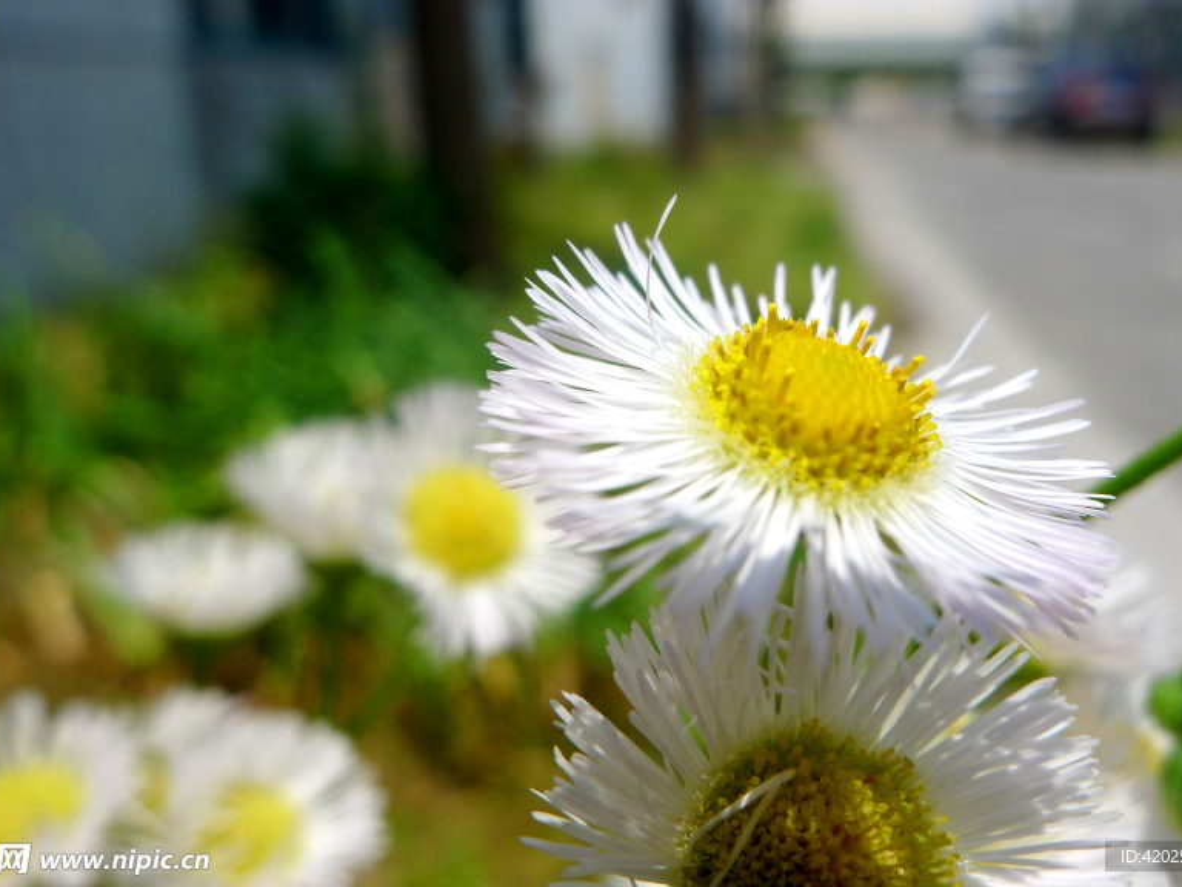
1. depth from camera for the white daisy flower at (791, 453)
In cm, please. Round it. Return JSON.
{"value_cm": 4}
2. So how far away from us is the yellow disc floret at (816, 405) in this picture (cm)? Round it. Return JSON.
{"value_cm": 4}
3. The yellow disc floret at (816, 405) is how far from pixel (802, 727) (cm)? Round it. Return JSON.
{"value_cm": 1}
4. How far off is pixel (802, 727) from whoever took this picture (cm)? Round it. Return JSON.
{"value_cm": 4}
5. Say whether pixel (791, 468) is located less than 9 centimetres from the camera that shot this. Return JSON.
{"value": true}
